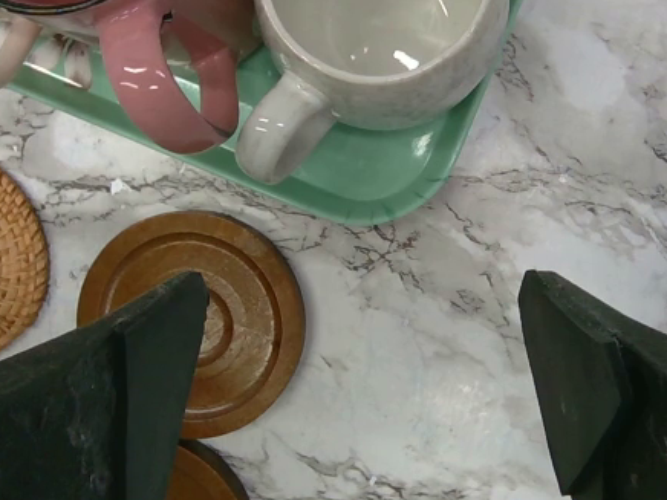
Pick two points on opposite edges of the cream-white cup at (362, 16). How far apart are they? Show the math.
Physical span ~ 8.4 cm
Edges: (256, 6), (504, 31)
Span in the image = sqrt((504 - 256)**2 + (31 - 6)**2) = 249 px
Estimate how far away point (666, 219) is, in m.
0.279
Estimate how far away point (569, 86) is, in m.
0.279
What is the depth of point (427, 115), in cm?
23.0
